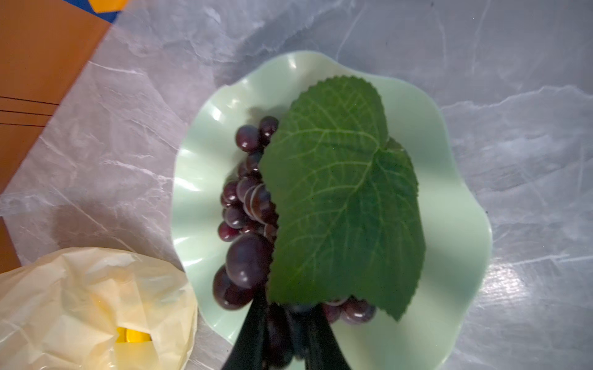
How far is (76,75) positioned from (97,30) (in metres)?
0.10

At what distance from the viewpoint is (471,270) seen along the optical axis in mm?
114

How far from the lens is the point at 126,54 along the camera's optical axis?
0.27 m

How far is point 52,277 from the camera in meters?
0.26

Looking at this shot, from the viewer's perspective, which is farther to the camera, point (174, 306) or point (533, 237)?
point (174, 306)

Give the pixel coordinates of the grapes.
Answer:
(247, 265)

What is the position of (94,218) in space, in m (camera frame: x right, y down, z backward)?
(-0.333, 0.060, -0.353)

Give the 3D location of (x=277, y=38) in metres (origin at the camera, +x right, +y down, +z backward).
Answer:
(-0.012, -0.125, -0.195)

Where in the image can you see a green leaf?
(340, 191)

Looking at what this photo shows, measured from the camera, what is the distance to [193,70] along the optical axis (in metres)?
0.24

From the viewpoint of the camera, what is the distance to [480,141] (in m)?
0.15

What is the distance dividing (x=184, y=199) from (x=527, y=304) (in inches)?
11.00

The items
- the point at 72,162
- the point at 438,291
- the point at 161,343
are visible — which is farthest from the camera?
the point at 72,162

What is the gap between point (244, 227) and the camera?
16.2cm

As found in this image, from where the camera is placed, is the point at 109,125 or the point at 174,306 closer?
the point at 174,306

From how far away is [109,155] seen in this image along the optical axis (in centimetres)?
31.5

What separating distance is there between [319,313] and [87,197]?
0.46 meters

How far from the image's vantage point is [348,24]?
0.17 meters

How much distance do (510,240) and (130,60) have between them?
43.1 centimetres
